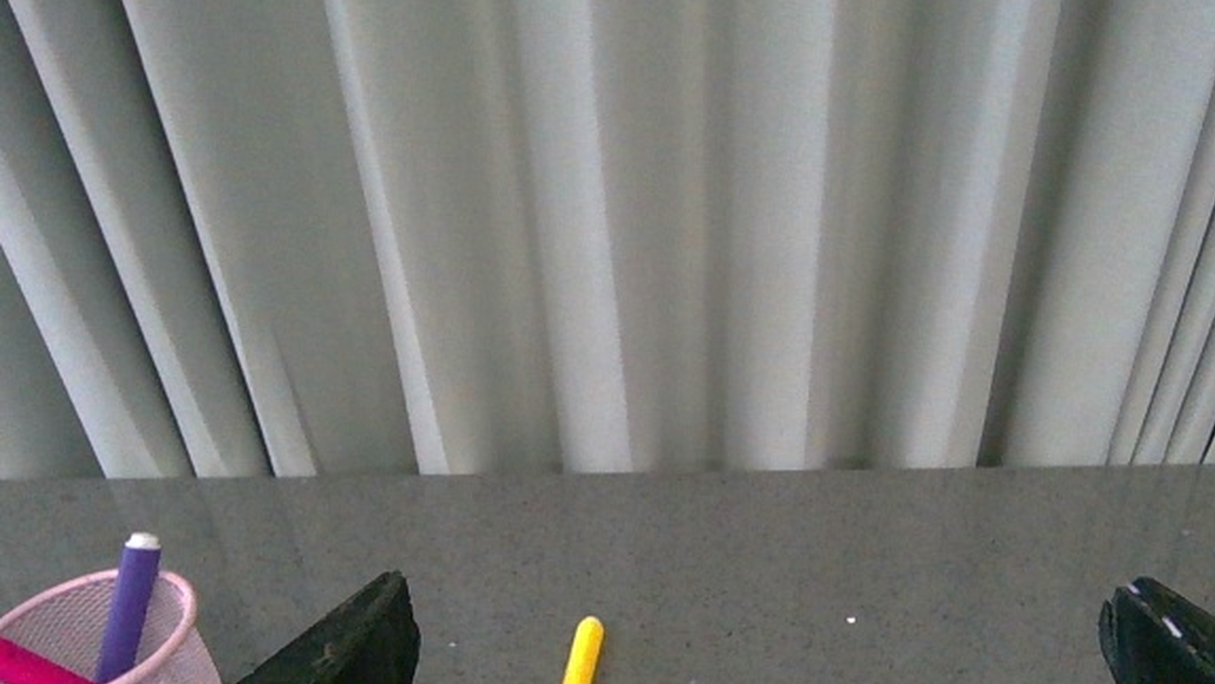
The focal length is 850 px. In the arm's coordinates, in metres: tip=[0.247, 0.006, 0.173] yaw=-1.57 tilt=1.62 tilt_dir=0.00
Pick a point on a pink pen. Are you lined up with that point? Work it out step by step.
Pink pen: at (39, 672)
Going straight down, the gripper lands: below the image
Gap right in the image: about -0.290 m
Gap up in the image: about 0.191 m
Image right, in the arm's axes = (cos(yaw), sin(yaw)) = (cos(-1.57), sin(-1.57)) = (0.001, -1.000)
Image up, in the arm's axes = (-sin(yaw), cos(yaw)) = (1.000, 0.001)
Move = gap right * image right + gap up * image up = -0.290 * (0.001, -1.000) + 0.191 * (1.000, 0.001) = (0.191, 0.290) m
Goal = tip + move = (0.247, 0.006) + (0.191, 0.290) = (0.438, 0.296) m
Length of the move = sqrt(0.191^2 + 0.290^2) = 0.347 m
Lined up (within 0.02 m)? 0.347 >= 0.02, so no
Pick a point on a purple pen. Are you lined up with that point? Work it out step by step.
Purple pen: at (128, 608)
Going straight down, the gripper lands: below the image
Gap right in the image: about -0.276 m
Gap up in the image: about 0.232 m
Image right, in the arm's axes = (cos(yaw), sin(yaw)) = (cos(-1.57), sin(-1.57)) = (0.001, -1.000)
Image up, in the arm's axes = (-sin(yaw), cos(yaw)) = (1.000, 0.001)
Move = gap right * image right + gap up * image up = -0.276 * (0.001, -1.000) + 0.232 * (1.000, 0.001) = (0.232, 0.276) m
Goal = tip + move = (0.247, 0.006) + (0.232, 0.276) = (0.479, 0.282) m
Length of the move = sqrt(0.232^2 + 0.276^2) = 0.361 m
Lined up (within 0.02 m)? 0.361 >= 0.02, so no
